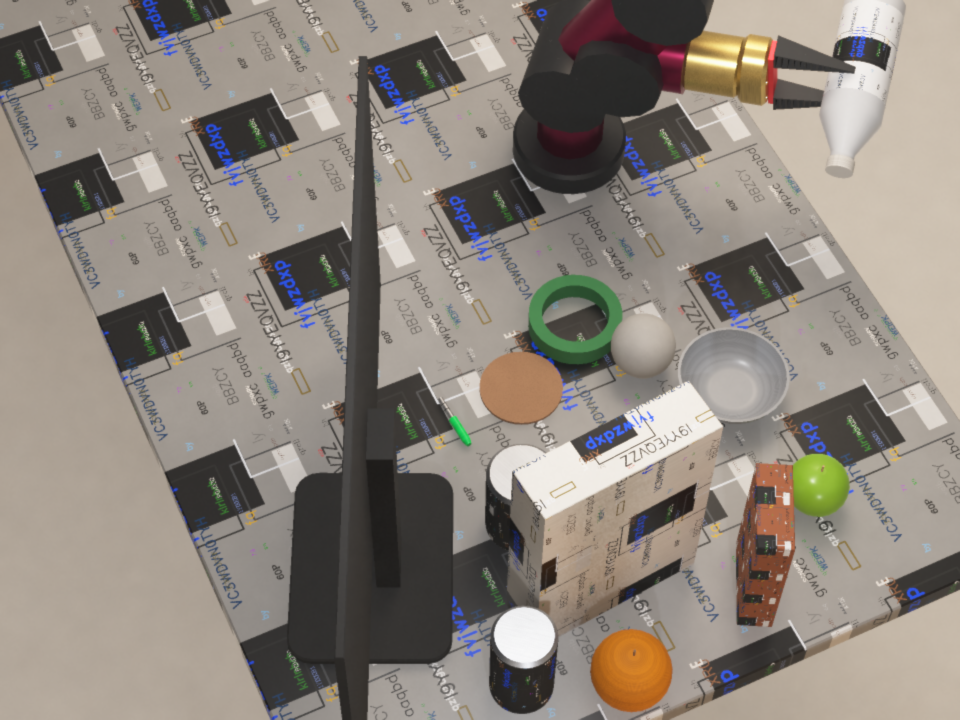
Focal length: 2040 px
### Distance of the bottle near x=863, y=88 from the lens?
2.17m.

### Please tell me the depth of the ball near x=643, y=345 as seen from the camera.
2.21m.

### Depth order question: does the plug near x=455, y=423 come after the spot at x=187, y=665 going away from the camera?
Nope.

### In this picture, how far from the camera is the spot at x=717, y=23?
3.39m.

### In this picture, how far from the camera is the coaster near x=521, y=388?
2.26m.

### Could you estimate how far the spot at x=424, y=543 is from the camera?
2.15m.

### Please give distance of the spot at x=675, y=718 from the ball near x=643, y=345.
0.72m.

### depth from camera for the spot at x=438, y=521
2.16m.

